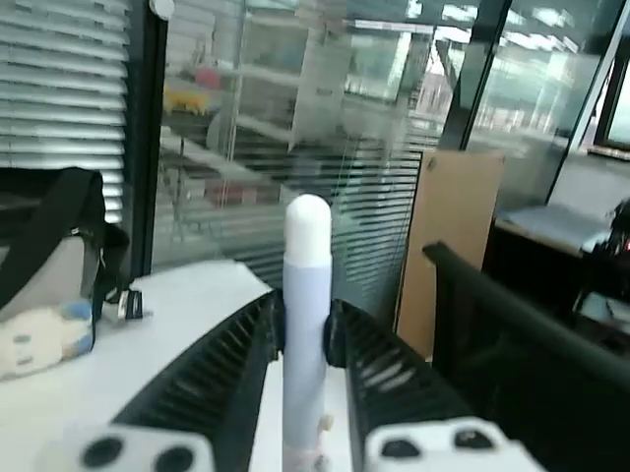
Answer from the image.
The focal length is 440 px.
In camera coordinates, pixel <163, 190> has a depth of 80 centimetres.
In camera coordinates, the pen near <306, 296> has a depth of 13 centimetres.
In camera coordinates, pixel <306, 172> has a depth of 103 centimetres.
